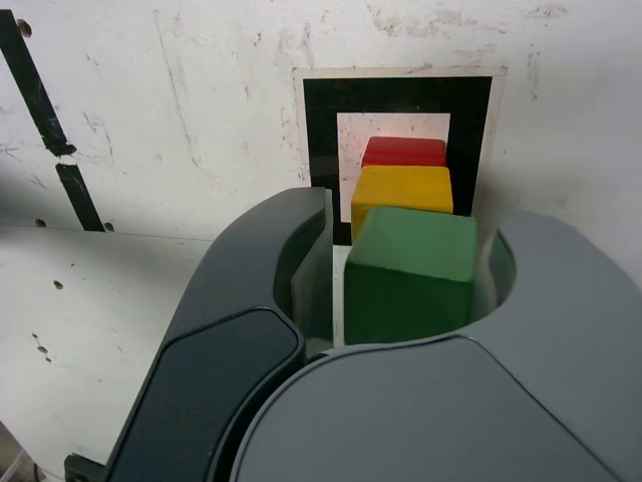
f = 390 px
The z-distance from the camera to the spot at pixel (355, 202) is 16 centimetres.
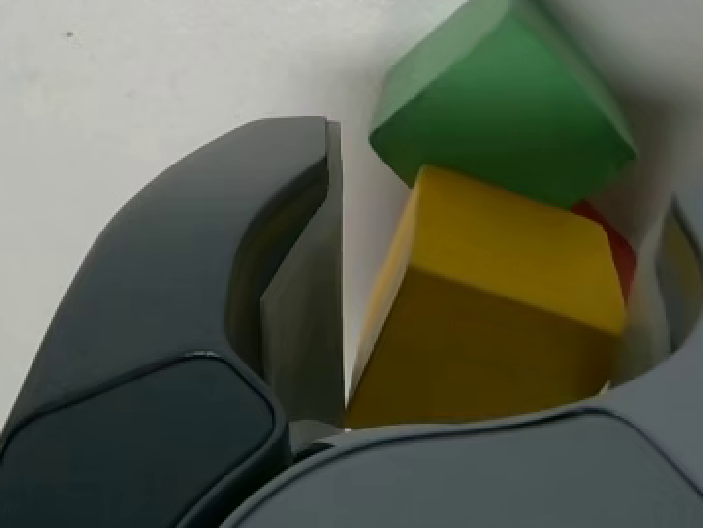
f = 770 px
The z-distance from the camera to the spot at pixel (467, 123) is 15 centimetres.
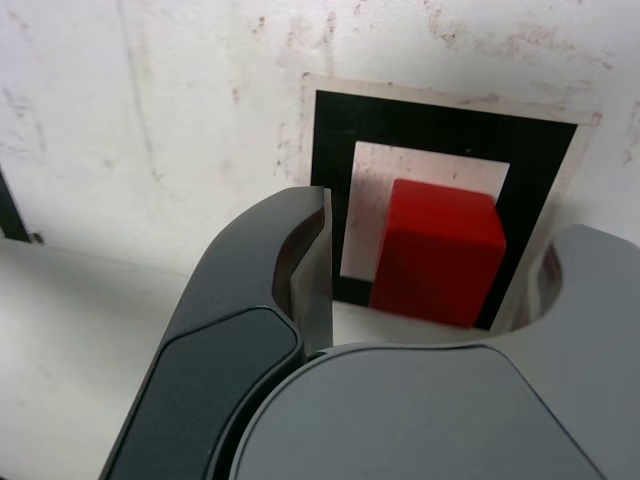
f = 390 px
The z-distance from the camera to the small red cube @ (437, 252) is 13 centimetres.
